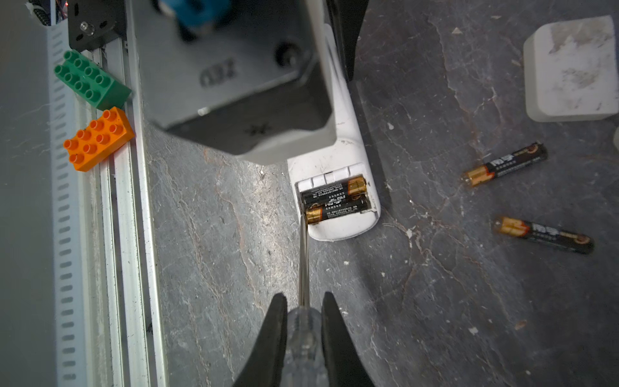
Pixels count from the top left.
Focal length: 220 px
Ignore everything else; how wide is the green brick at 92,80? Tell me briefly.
0.033m, roughly.
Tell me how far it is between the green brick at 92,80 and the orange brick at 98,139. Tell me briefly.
Roughly 0.055m in a straight line.
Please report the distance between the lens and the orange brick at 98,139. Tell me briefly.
Looks like 0.211m.
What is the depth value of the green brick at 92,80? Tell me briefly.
Around 0.213m.
